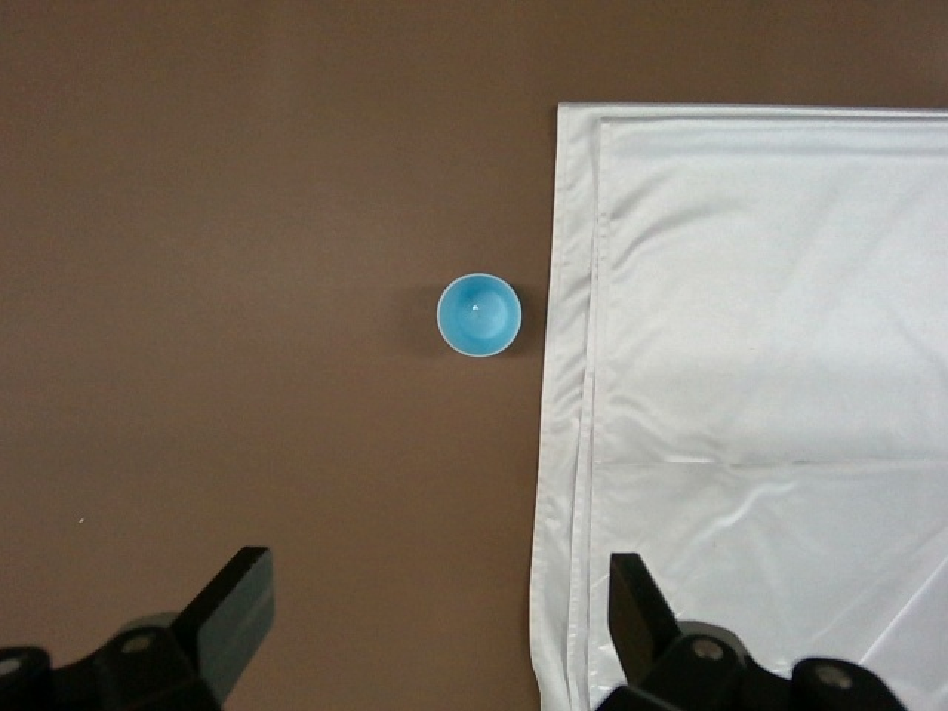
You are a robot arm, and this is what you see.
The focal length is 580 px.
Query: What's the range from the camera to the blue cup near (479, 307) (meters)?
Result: 0.597 meters
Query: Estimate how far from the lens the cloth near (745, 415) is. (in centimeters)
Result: 59.8 centimeters
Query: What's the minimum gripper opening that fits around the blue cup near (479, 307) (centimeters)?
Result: 8.3 centimeters
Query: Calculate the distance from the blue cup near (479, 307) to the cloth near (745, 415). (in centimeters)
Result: 30.1 centimeters
